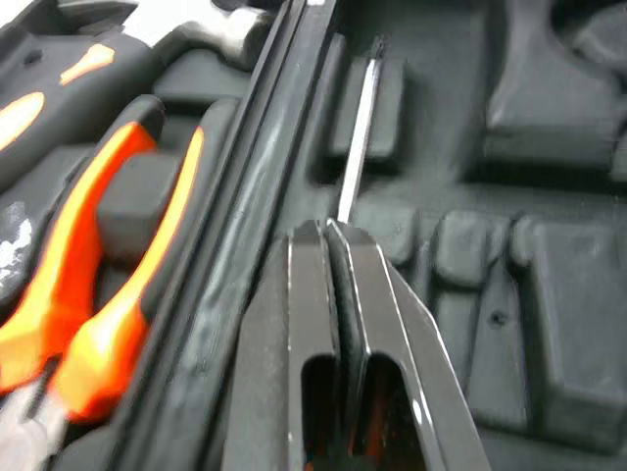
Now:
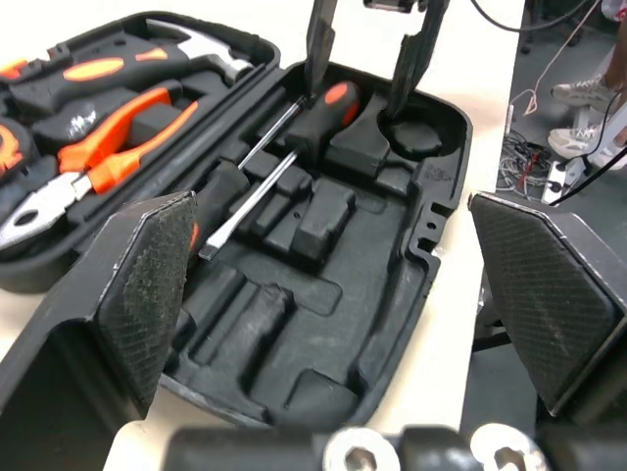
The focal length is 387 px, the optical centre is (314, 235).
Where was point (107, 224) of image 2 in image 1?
moved
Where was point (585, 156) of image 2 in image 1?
out of view
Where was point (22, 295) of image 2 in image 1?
out of view
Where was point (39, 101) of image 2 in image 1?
out of view
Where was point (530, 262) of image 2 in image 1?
on the gripper
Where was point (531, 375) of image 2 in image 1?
on the gripper
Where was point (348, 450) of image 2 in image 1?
moved
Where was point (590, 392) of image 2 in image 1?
on the gripper
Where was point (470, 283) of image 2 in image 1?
out of view
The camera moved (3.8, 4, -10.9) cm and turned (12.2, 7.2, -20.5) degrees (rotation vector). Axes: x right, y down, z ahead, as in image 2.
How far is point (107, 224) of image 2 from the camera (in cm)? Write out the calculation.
Match in image 1: it moved, so can't triangulate
Depth ≈ 7.0 cm
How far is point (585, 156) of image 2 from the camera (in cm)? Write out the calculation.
Match in image 1: out of view, so can't triangulate
Depth ≈ 125.0 cm
